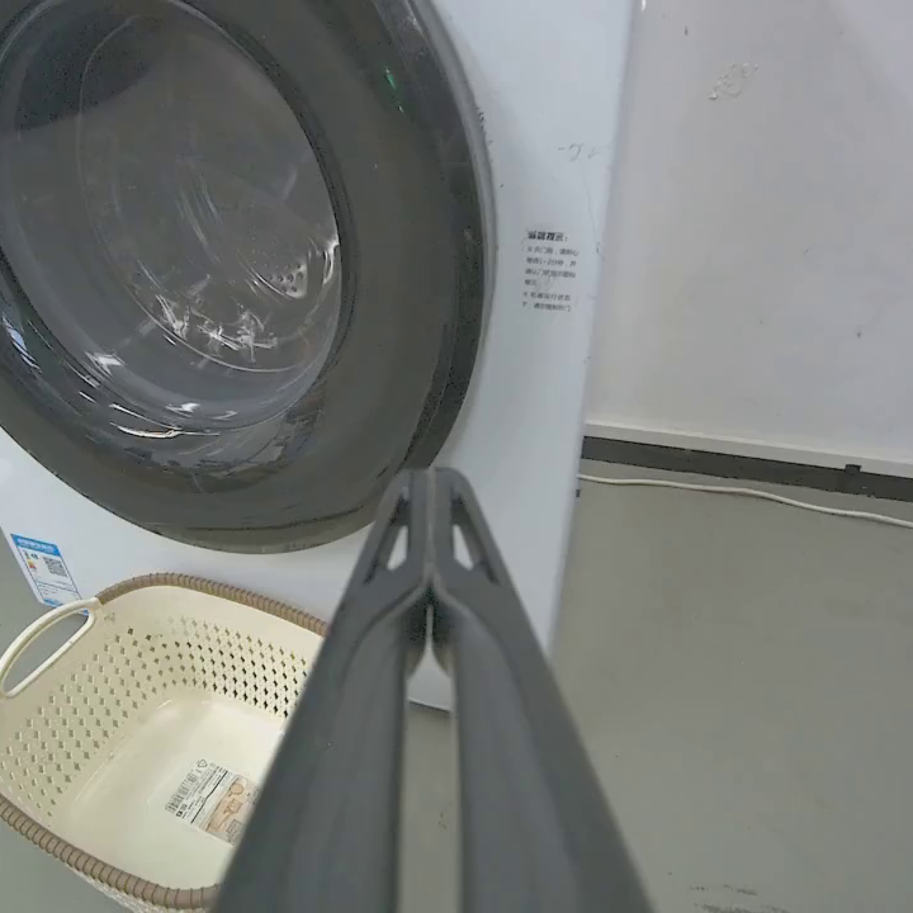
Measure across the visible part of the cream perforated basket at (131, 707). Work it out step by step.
True size ≈ 26.1 cm
Edges: (66, 864), (187, 576)
Size in pixels = √((187 - 66)² + (864 - 576)²) = 312 px
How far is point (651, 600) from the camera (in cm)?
78.2
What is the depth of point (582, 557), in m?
0.853
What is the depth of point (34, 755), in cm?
54.1
